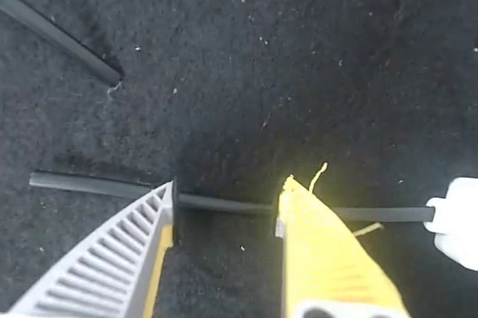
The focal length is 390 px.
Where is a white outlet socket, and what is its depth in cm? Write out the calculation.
Position in the image: (473, 222)
Endpoints: (464, 178), (464, 266)
Size in pixels = 266 - 178 = 88 px
Physical size ≈ 3.0 cm
Distance from the camera = focal length × physical size / size in pixels = 390 × 3.0 / 88 = 13.3 cm
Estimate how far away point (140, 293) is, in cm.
8.8
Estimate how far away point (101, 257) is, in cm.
9.3
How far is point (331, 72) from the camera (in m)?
0.139
